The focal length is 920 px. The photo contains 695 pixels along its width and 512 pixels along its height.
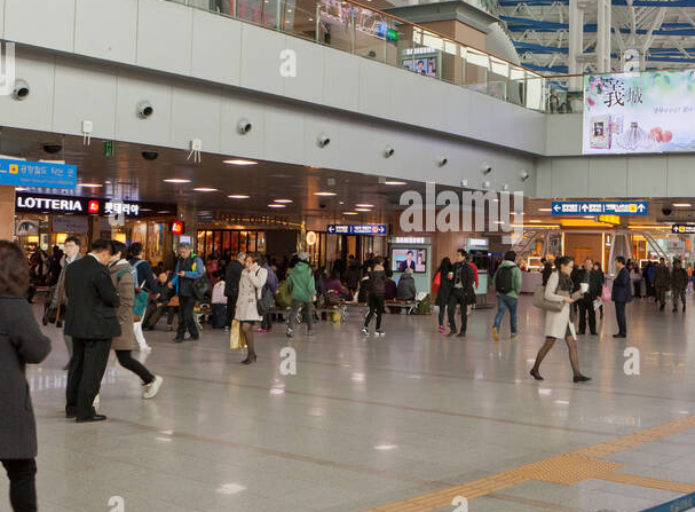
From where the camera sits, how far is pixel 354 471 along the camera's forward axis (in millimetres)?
7408

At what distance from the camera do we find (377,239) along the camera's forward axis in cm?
4204

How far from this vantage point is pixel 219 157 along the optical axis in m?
19.3

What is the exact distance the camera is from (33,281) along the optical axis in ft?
106

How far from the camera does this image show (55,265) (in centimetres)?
3100

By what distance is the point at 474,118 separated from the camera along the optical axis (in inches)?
994

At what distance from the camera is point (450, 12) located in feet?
93.1

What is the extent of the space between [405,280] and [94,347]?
16.9m

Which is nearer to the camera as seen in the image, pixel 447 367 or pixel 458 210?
pixel 447 367

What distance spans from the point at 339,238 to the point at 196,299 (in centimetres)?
2299

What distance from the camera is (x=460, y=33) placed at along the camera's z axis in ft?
94.4

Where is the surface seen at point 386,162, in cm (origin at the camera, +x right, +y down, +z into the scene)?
(99, -229, 2261)

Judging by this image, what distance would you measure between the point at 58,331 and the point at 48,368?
642 centimetres

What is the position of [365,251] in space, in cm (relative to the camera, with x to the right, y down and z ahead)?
(92, -20, 4276)

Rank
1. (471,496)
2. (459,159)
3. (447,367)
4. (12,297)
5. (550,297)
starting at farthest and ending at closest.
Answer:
1. (459,159)
2. (447,367)
3. (550,297)
4. (471,496)
5. (12,297)

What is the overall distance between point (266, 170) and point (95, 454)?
1368cm

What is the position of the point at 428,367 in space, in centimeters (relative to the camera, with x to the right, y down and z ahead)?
(133, 179, 1477)

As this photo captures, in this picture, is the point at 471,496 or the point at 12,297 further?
the point at 471,496

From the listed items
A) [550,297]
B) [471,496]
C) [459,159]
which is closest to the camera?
[471,496]

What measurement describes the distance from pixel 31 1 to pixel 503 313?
15.7 m

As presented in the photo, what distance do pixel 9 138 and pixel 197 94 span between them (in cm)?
353

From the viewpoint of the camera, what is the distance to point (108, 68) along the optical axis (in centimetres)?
1657
